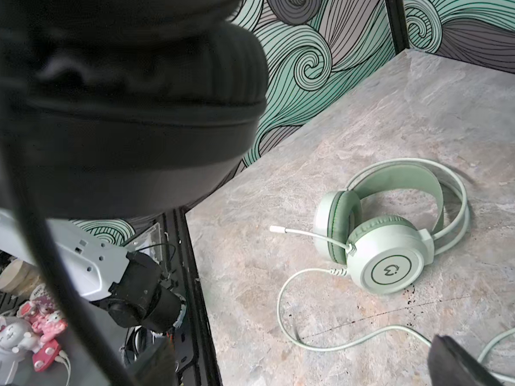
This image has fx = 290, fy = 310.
1. Which side edge of the image is the mint headset not close to, right or left?
Left.
2. To tow the ear cup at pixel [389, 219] toward the nearer side edge of the picture, do you pull it left?
No.
3. Would it be wrong to say the gripper is to the left of the ear cup in the wrist camera image?
No.
4. In the camera's view, which direction should the gripper travel to get farther from the mint headset, left or right?
Left.
